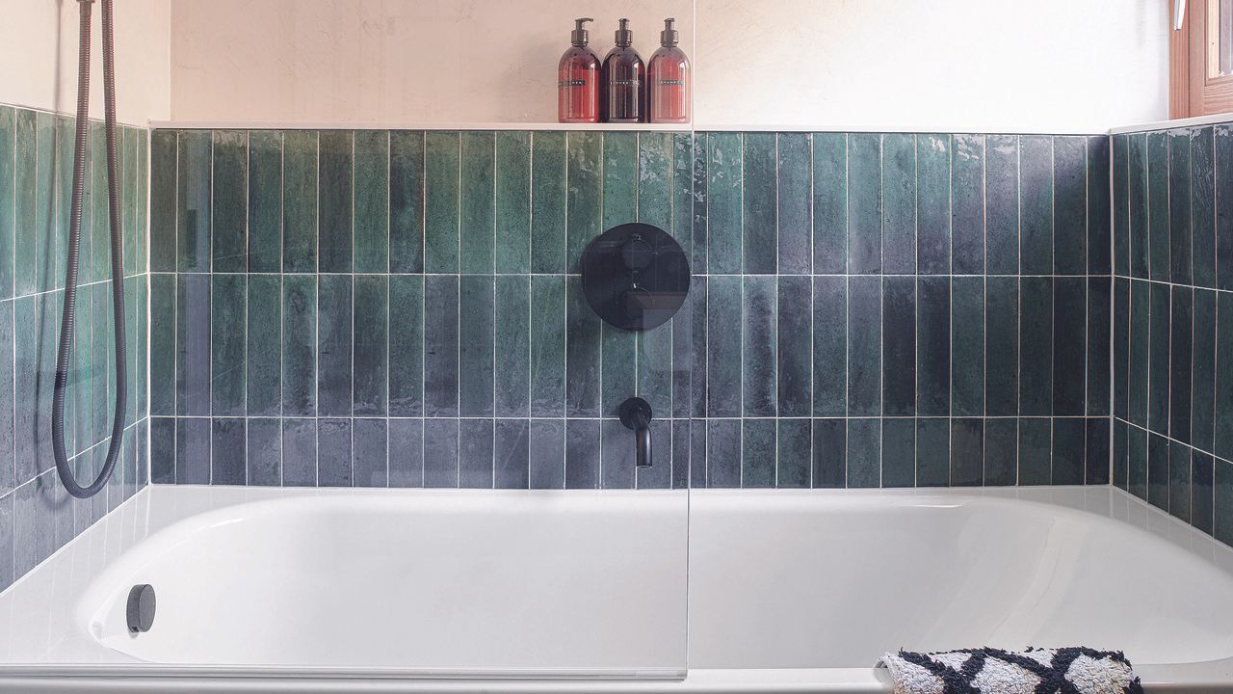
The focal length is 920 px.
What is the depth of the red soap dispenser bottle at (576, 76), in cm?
150.3
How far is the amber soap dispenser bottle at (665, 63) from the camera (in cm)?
154.0
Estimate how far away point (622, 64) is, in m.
1.494
